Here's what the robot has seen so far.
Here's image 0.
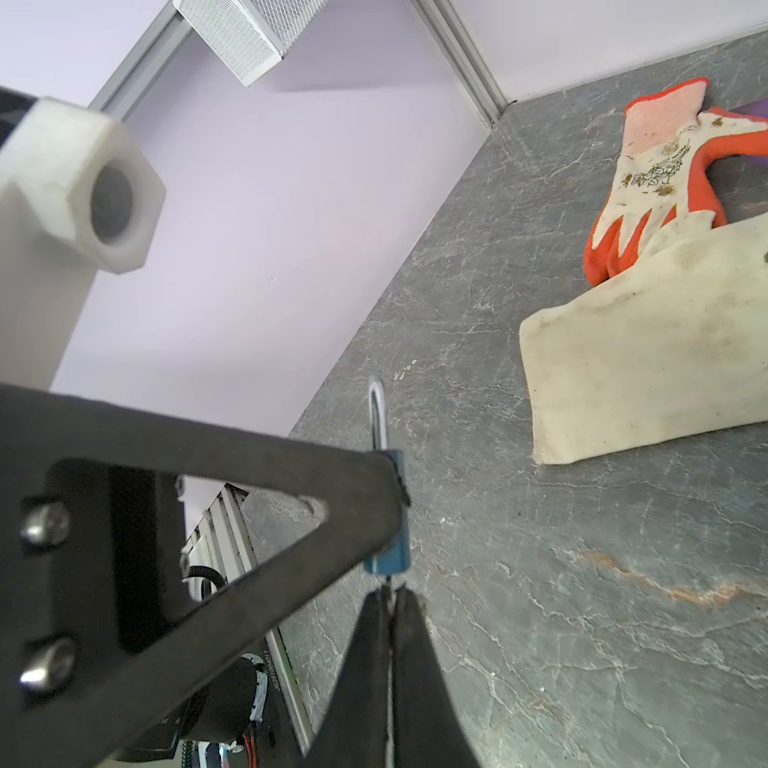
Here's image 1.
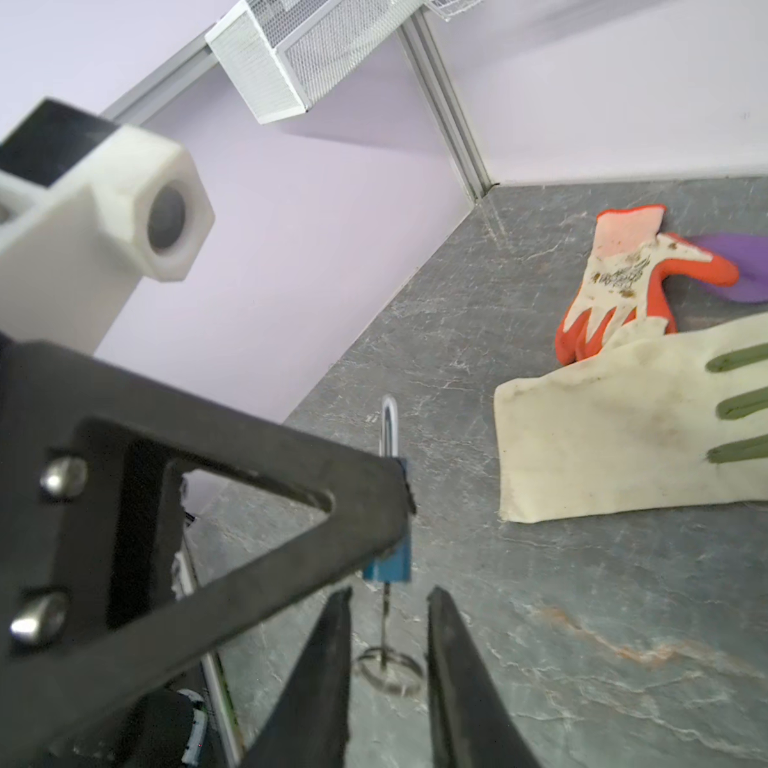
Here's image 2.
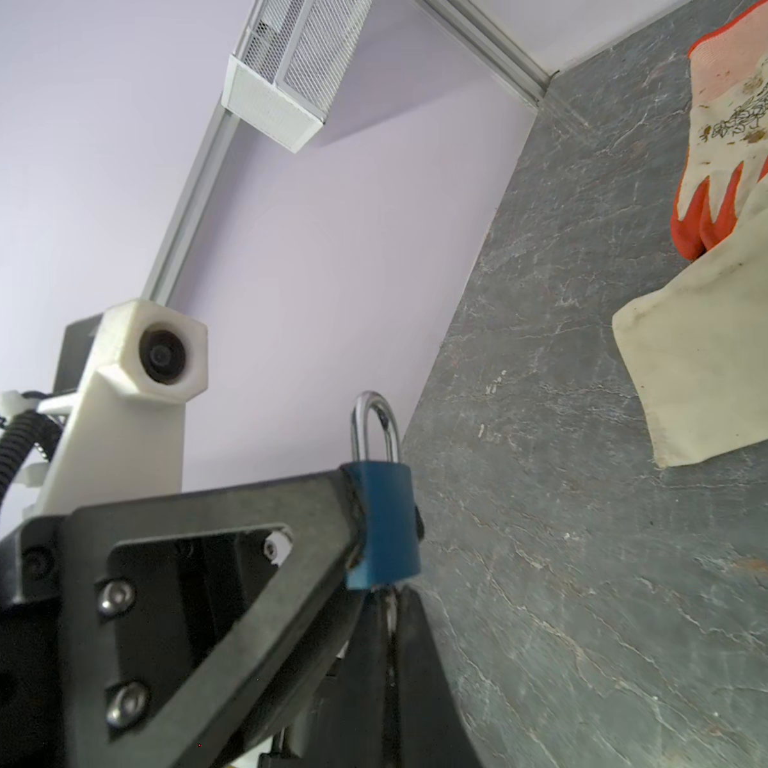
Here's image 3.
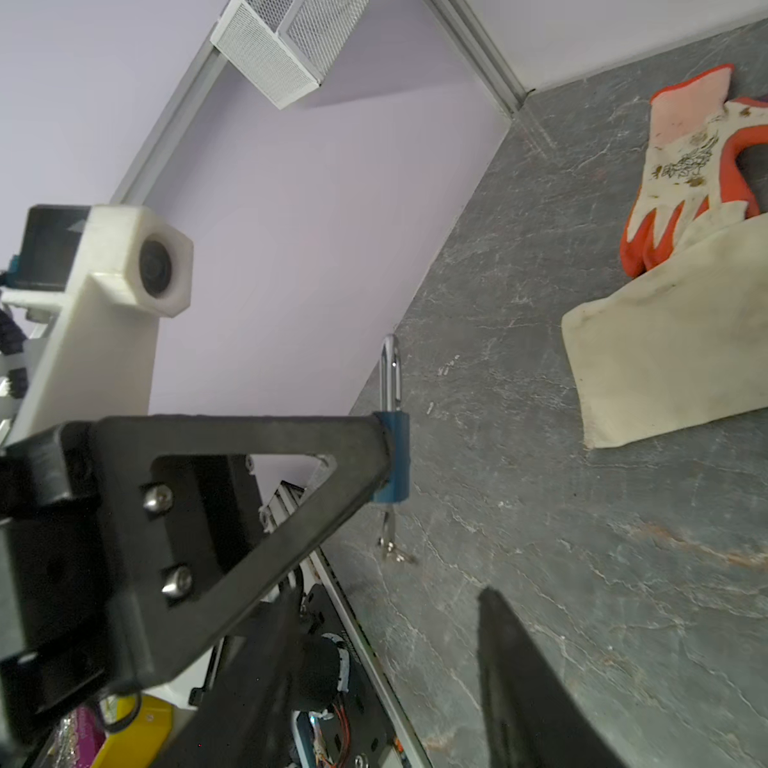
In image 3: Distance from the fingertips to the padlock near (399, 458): four centimetres.
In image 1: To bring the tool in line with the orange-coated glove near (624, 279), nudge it right.
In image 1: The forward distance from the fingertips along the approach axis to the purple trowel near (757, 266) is thirty centimetres.
